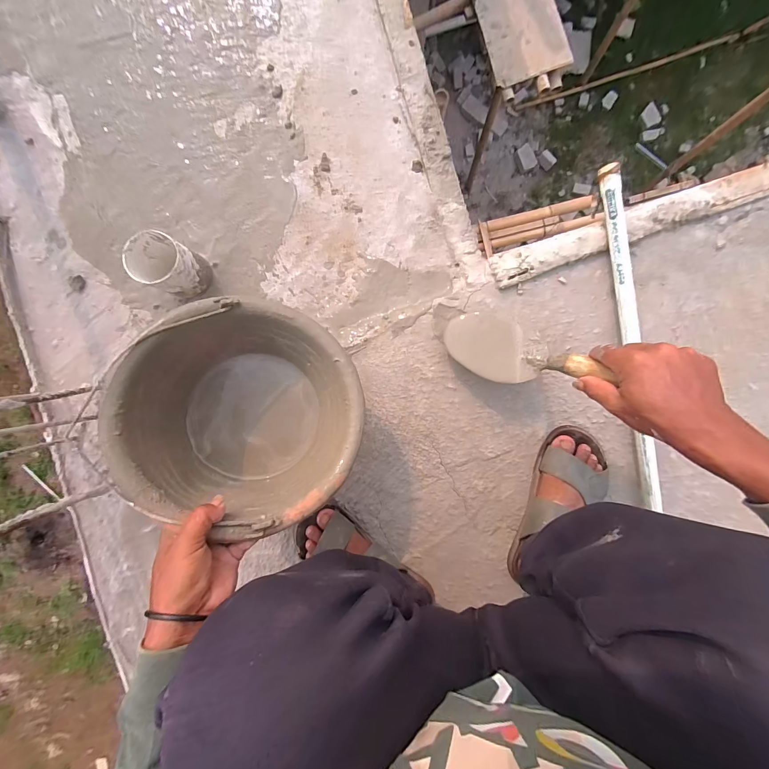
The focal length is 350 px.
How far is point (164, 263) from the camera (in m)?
0.49
